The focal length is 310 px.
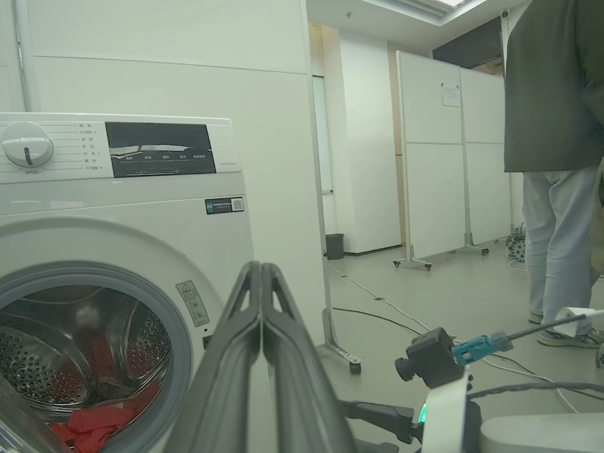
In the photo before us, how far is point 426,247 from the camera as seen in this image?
2997 millimetres

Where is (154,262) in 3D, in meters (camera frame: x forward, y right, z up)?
(0.434, -0.219, -0.054)

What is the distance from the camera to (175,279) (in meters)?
0.452

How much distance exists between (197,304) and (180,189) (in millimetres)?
185

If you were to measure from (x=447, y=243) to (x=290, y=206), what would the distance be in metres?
2.418

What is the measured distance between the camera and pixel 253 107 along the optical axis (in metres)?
1.083

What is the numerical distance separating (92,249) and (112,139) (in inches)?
5.98

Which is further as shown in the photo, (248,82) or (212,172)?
(248,82)

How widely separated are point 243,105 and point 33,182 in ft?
2.737

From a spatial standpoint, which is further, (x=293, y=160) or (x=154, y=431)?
(x=293, y=160)

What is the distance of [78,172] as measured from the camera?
35.0cm

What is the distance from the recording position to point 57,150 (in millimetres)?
337

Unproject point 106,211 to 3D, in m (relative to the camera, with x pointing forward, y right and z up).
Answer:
(0.369, -0.251, 0.020)

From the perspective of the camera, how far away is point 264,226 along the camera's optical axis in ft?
3.759

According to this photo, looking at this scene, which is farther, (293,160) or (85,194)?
(293,160)

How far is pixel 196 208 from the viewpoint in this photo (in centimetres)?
43.3

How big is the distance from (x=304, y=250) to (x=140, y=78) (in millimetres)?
812

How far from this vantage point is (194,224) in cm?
43.2

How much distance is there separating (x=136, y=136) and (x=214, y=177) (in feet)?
0.385

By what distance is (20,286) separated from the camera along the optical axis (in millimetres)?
345

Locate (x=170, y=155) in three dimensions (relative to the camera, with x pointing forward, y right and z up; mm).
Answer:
(412, -181, 99)
